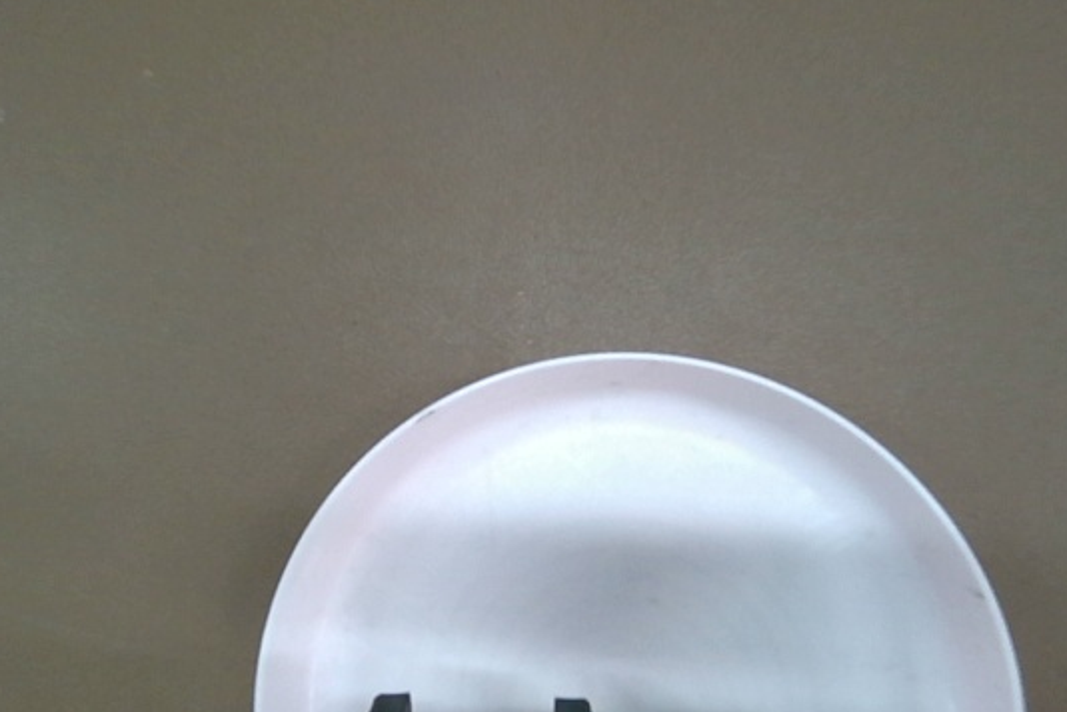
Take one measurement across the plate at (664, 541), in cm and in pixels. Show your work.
True size ≈ 17.4 cm
Edge pixels: (304, 535), (1019, 689)
Size in pixels = √((1019 − 304)² + (689 − 535)²) = 731 px
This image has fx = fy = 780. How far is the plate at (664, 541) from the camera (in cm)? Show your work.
Distance = focal length × true size / size in pixels = 780 × 17.4 / 731 = 18.6 cm
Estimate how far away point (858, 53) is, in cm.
19.5
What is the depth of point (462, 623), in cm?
20.6
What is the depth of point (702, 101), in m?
0.200
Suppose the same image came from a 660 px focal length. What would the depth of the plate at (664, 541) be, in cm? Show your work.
Distance = focal length × true size / size in pixels = 660 × 17.4 / 731 = 15.7 cm
